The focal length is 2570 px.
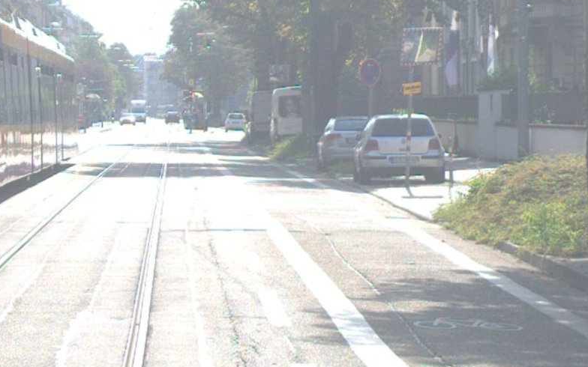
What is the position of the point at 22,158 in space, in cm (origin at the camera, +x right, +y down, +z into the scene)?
(-423, -39, 3995)

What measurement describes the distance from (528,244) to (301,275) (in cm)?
698

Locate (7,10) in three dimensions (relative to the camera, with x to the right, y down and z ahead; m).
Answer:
(-4.31, -2.60, 38.60)

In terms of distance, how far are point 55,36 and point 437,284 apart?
2883cm

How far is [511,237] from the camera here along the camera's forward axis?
1188 inches

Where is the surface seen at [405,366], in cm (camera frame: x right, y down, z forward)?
(65, 107, 1508)

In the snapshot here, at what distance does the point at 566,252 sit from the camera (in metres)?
26.3

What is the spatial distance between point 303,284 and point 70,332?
15.6ft

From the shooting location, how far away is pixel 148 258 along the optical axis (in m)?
24.4

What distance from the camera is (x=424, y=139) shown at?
51596mm

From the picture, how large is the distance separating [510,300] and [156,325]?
3.77 meters

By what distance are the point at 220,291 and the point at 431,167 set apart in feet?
97.0

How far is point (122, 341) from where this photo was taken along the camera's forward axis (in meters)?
16.2

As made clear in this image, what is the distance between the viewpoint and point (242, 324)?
17754 mm

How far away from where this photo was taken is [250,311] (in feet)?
61.2

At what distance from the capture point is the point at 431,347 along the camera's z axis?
16403 millimetres

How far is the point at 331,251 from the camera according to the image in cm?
2615
